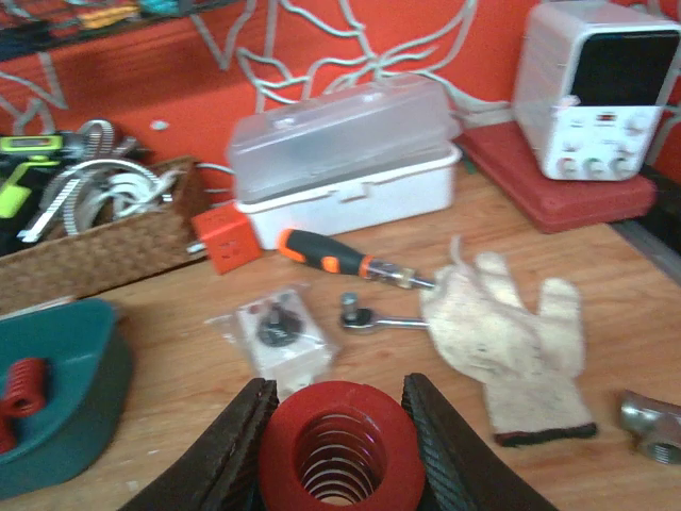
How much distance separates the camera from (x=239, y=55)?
561 millimetres

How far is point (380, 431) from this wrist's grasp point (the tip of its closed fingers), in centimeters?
1.7

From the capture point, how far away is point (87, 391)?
1.023ft

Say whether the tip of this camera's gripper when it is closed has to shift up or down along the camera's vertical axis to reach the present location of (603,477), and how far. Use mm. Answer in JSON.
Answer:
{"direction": "down", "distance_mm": 106}

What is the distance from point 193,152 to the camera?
632mm

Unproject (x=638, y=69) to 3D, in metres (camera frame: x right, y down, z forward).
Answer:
(0.269, -0.163, 0.364)

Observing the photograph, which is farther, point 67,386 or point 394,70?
point 394,70

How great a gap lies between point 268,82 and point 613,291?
19.37 inches

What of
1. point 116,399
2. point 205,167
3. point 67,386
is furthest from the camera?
point 205,167

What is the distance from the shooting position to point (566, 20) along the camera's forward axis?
0.40 metres

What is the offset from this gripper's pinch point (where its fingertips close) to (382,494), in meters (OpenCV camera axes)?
(0.007, 0.009, -0.024)

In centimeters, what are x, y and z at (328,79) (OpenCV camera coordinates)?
(-1.2, -24.8, 58.8)

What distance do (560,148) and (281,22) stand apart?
38.1cm

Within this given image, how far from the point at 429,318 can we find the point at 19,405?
382 millimetres

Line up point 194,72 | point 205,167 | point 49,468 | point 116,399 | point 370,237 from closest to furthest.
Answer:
point 49,468
point 116,399
point 370,237
point 194,72
point 205,167

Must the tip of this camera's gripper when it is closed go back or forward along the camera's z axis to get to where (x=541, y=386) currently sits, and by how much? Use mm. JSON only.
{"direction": "forward", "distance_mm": 205}

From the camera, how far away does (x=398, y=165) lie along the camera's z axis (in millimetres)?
472

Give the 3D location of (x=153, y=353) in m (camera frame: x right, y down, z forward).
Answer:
(-0.187, 0.102, 0.419)

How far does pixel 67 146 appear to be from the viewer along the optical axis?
0.55 meters

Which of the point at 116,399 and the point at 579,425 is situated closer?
the point at 579,425

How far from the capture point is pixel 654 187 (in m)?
0.44

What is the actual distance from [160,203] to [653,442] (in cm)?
51.7

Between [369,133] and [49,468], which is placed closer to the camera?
[49,468]

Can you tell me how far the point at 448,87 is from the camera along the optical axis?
60.8cm

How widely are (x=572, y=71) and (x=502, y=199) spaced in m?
0.17

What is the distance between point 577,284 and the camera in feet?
1.25

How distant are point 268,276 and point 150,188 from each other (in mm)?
190
